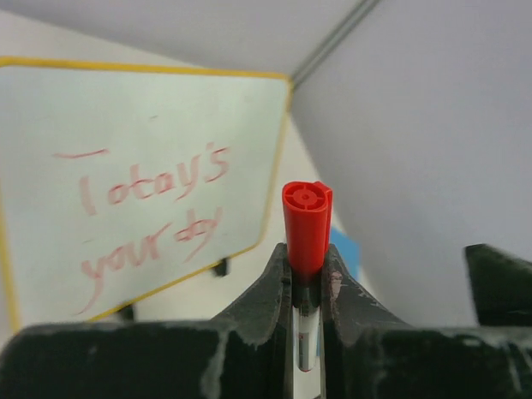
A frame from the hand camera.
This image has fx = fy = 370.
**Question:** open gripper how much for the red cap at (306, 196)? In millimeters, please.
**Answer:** 12mm.

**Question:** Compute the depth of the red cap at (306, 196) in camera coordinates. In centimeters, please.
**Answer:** 9.4cm.

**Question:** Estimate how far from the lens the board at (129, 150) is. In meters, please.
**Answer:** 0.364m.

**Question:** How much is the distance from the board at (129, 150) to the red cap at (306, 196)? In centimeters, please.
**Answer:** 32.9cm.

